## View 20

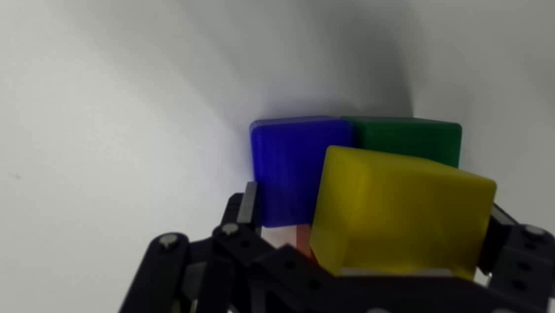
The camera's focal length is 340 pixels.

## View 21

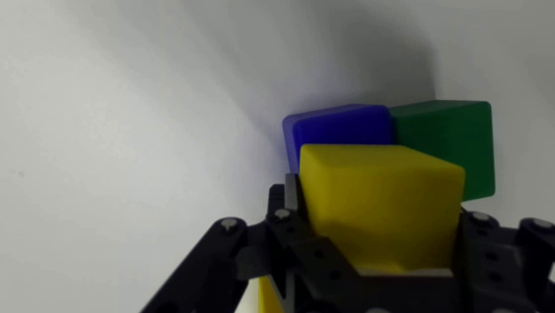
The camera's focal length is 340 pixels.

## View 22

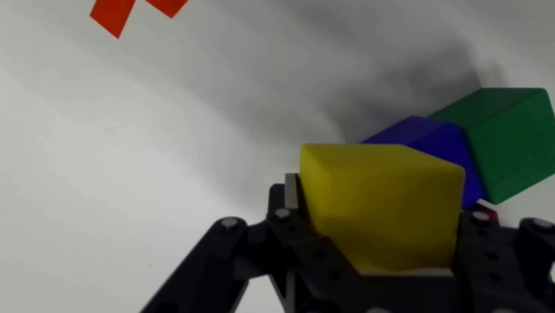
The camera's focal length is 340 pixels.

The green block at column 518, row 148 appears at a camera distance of 0.180 metres.
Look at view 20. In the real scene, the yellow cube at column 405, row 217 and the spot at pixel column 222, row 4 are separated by 0.152 metres, point to point.
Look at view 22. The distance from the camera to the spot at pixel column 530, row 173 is 0.183 metres.
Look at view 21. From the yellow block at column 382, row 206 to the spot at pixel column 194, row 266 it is 0.064 metres.
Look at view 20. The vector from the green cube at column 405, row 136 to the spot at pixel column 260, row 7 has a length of 0.109 metres.
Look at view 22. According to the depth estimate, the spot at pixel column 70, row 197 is 0.211 metres from the camera.
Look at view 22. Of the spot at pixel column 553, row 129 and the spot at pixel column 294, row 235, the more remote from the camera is the spot at pixel column 553, row 129.
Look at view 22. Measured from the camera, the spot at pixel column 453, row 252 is 0.120 metres away.
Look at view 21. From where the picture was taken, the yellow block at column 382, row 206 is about 0.116 metres away.
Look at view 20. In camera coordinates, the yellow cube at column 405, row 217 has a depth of 0.113 metres.
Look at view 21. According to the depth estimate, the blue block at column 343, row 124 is 0.159 metres from the camera.
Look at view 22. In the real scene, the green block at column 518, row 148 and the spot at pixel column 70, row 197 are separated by 0.262 metres, point to point.
